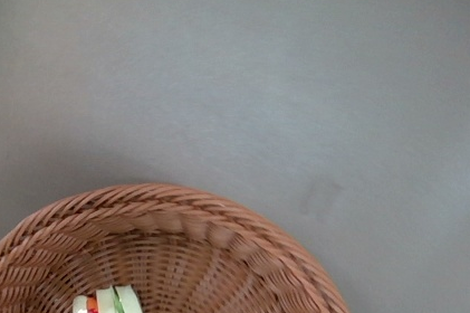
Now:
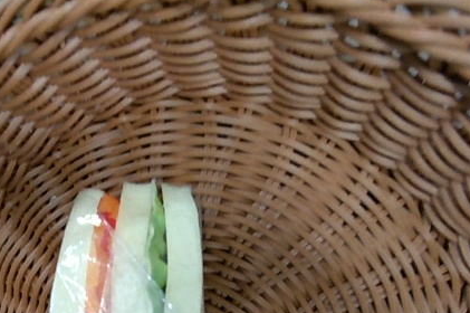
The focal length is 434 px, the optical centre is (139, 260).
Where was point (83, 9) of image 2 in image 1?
[60, 226]
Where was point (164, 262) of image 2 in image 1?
out of view
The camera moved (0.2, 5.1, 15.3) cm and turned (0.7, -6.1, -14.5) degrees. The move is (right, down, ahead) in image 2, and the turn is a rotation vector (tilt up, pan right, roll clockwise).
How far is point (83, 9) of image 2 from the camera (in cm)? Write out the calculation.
In image 1: (60, 226)
Lens distortion: small
Corrected for the turn = (60, 226) rotated by (-0.7, 6.1, 14.5) degrees = (117, 219)
Parallax in y = 219 - 9 = 210 px
Pixels from centre = 219 - 260 = -41 px
Depth = (focal length · move down - pixels from centre · move ahead) / parallax = (434 · 5.1 - (-41) · 15.3) / 210 = (2213.4 - (-627.3)) / 210 = 2840.7 / 210 = 13.5 cm
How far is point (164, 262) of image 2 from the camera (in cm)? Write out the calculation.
In image 1: out of view, so can't triangulate
Depth by eye ≈ 14.3 cm
